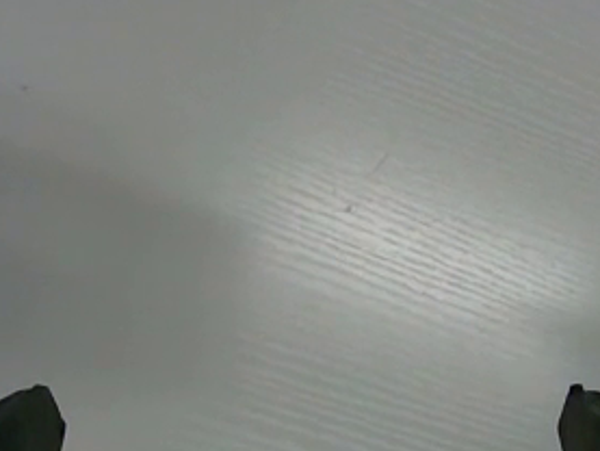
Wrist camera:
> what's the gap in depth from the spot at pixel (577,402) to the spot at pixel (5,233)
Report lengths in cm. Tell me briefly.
Roughly 15.5 cm farther from the camera.
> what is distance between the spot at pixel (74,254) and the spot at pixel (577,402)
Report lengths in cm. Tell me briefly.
Looks like 20.2 cm.
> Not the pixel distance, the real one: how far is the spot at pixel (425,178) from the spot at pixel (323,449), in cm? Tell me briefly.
Approximately 11.0 cm.
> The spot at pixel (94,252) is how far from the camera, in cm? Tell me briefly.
29.7 cm, roughly.
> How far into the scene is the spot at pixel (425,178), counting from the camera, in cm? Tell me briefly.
It's about 31.9 cm away.
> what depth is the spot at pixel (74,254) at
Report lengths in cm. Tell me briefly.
Roughly 29.6 cm.
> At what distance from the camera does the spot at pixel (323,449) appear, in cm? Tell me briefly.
It's 32.0 cm away.
